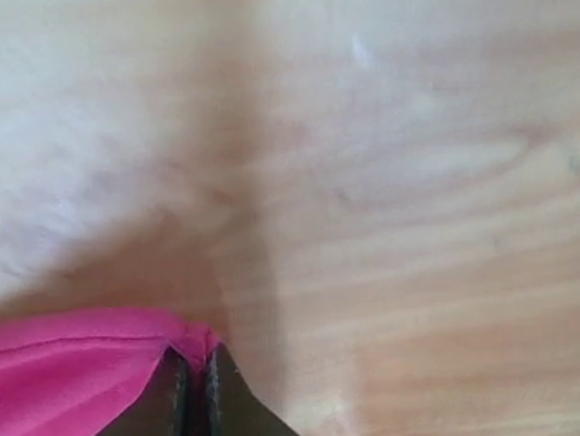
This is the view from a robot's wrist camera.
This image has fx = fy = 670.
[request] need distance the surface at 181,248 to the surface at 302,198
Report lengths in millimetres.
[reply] About 33 millimetres.
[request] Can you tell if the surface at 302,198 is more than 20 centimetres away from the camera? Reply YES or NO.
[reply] NO
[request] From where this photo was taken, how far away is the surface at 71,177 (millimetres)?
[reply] 155 millimetres.
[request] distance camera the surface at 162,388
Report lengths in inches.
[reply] 5 inches.
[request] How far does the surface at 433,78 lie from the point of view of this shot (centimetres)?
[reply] It's 15 centimetres away.
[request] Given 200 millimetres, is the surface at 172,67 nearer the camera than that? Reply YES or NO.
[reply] YES
